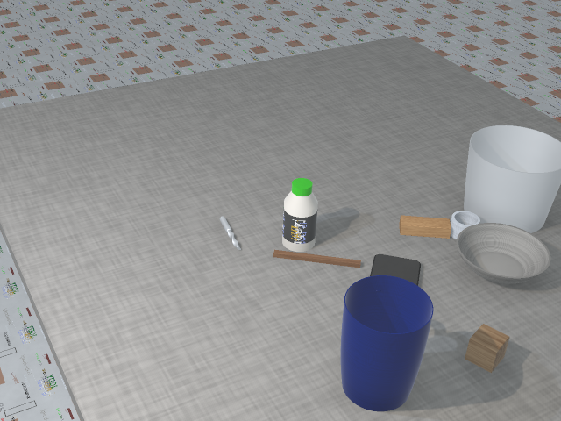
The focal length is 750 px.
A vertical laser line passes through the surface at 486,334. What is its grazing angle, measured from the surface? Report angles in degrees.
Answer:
90°
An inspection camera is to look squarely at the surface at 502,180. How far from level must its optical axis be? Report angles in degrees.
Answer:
5°
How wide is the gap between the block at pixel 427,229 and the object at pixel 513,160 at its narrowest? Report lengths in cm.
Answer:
4.8 cm
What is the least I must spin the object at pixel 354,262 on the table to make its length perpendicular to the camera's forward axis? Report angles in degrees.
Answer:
9°
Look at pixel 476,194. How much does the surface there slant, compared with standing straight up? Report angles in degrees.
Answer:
5°
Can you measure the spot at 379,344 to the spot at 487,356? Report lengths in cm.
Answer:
19.4 cm
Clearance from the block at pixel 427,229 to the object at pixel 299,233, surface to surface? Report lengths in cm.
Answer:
13.6 cm
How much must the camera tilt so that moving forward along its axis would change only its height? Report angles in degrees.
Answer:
56°
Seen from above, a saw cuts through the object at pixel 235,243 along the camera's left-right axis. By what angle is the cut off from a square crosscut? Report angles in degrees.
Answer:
23°
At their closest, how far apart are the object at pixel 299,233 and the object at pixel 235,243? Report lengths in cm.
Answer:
6.5 cm
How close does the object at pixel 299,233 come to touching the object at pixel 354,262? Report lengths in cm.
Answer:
1.1 cm
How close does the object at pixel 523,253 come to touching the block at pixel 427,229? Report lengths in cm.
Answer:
3.1 cm
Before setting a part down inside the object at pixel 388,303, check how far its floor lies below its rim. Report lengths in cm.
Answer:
12.8 cm
